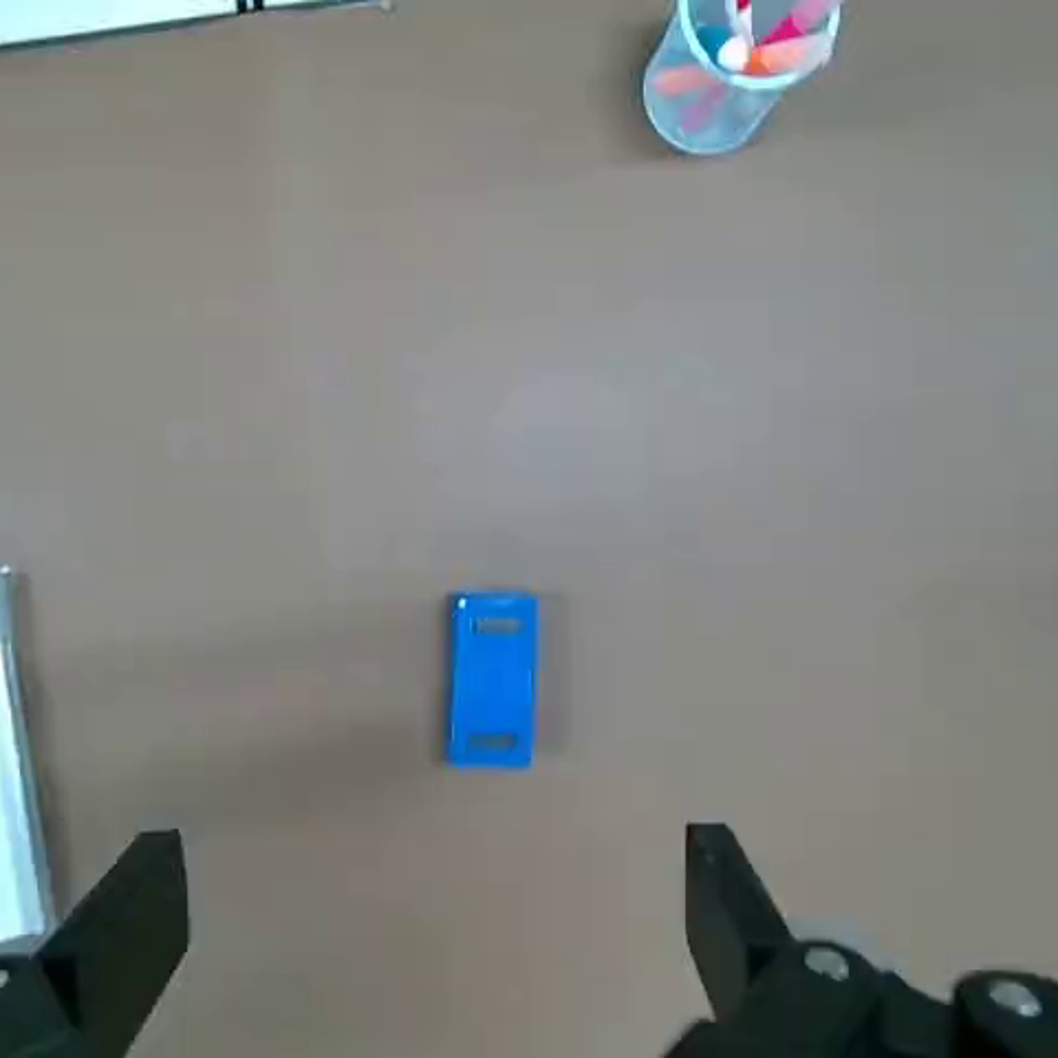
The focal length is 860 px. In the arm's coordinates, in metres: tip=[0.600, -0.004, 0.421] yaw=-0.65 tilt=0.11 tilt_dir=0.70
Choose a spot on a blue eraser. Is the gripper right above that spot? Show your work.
Blue eraser: at (494, 622)
Going straight down, the gripper lands at: (464, 613)
Error right in the picture ≈ 0.018 m
Error up in the picture ≈ -0.006 m
Picture right, in the arm's axes = (cos(yaw), sin(yaw)) = (cos(-0.65), sin(-0.65)) = (0.796, -0.605)
Picture up, in the arm's axes = (-sin(yaw), cos(yaw)) = (0.605, 0.796)
Move = error right * picture right + error up * picture up = 0.018 * (0.796, -0.605) + (-0.006) * (0.605, 0.796) = (0.011, -0.016) m
Goal = tip + move = (0.600, -0.004) + (0.011, -0.016) = (0.611, -0.020) m
Distance to move = sqrt(0.011^2 + (-0.016)^2) = 0.019 m
Lined up (within 0.02 m)? 0.019 < 0.02, so yes
